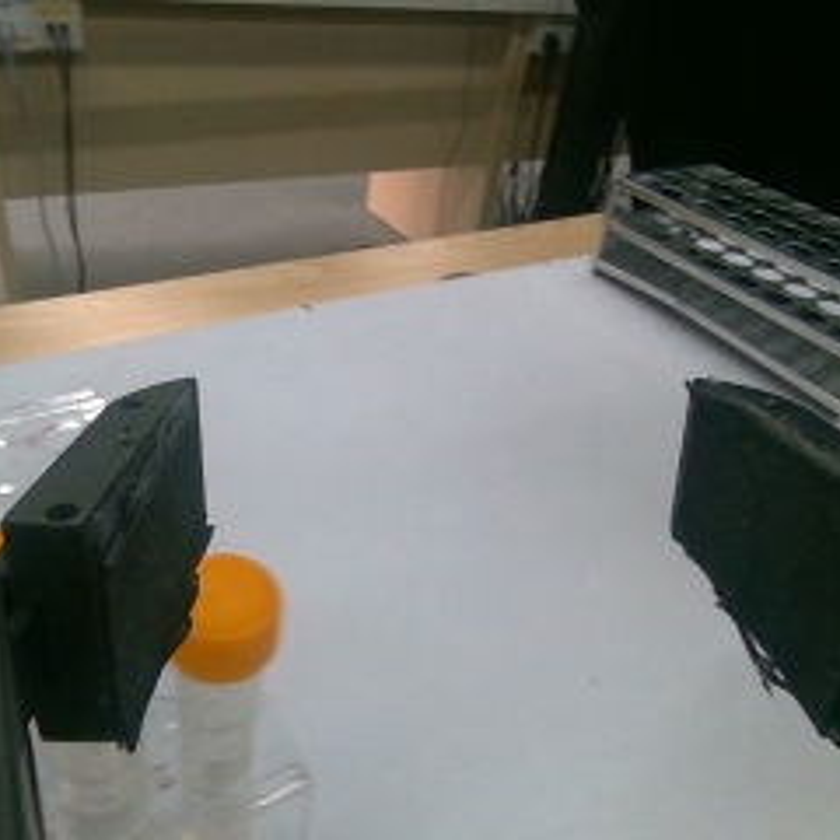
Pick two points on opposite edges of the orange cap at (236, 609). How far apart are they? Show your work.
Actual span: about 2.1 cm
Endpoints: (217, 681), (249, 563)
Span in pixels = sqrt((249 - 217)^2 + (681 - 563)^2) = 122 px
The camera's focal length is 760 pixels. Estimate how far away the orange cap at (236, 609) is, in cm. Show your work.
Distance = focal length * actual span / span in pixels = 760 * 2.1 / 122 = 13.1 cm
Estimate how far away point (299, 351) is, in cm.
42.9
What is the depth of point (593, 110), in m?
1.46
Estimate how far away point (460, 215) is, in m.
2.02
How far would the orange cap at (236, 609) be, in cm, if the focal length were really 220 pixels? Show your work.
Distance = focal length * actual span / span in pixels = 220 * 2.1 / 122 = 3.8 cm
